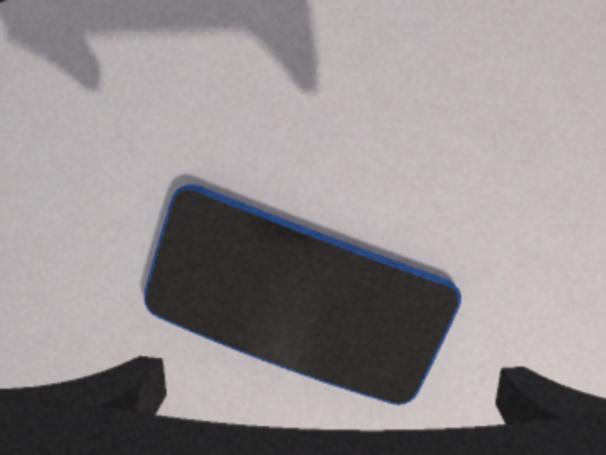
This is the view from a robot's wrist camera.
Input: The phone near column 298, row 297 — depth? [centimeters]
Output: Approx. 24.4 centimeters.
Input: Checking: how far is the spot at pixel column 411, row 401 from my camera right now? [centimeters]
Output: Approx. 25.2 centimeters.
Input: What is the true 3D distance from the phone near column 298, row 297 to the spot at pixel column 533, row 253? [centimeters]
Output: Approx. 12.3 centimeters.
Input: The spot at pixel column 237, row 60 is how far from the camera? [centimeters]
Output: Approx. 23.2 centimeters.
